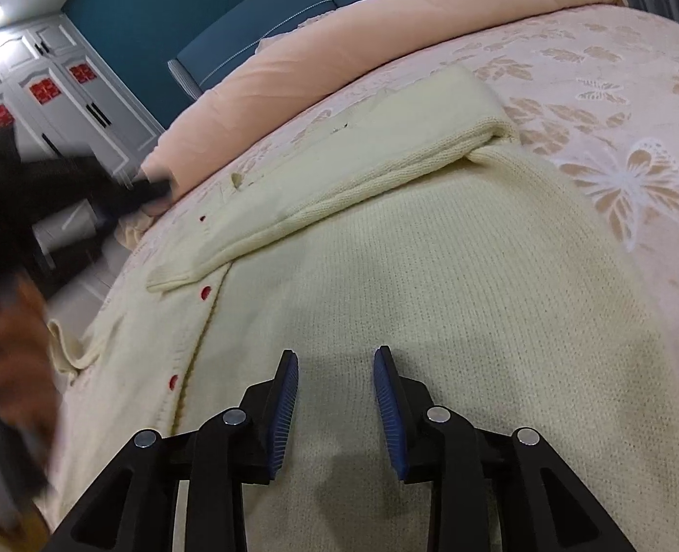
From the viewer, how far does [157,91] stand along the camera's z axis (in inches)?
59.28

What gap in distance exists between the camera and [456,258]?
0.126m

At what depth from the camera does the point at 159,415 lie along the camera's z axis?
160 mm

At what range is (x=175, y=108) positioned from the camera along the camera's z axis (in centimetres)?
162.2

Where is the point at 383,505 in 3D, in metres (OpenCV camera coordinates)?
(0.014, 0.071, 0.074)

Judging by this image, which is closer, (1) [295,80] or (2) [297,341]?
(2) [297,341]

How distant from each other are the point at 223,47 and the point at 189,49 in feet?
0.786

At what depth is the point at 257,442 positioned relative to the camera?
0.067m

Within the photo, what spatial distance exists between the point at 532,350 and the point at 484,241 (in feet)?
0.185

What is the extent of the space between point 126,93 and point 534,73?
2345 mm

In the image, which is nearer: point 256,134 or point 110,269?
point 256,134

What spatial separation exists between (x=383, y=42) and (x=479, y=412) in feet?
2.222

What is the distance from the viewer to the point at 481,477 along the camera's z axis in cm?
4.9

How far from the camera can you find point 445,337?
4.14 inches

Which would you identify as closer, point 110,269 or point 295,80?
point 295,80

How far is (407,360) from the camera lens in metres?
0.108

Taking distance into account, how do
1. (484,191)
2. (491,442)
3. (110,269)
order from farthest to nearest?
(110,269), (484,191), (491,442)

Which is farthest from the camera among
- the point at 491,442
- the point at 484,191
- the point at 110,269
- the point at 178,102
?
the point at 178,102

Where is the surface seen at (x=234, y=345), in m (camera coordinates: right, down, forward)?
(-0.063, 0.041, 0.172)

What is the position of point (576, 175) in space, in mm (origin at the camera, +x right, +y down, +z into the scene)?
(127, -55, 120)

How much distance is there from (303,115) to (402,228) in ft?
1.651

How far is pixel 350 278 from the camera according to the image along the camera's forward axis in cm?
15.7

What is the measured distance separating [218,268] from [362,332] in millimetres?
175
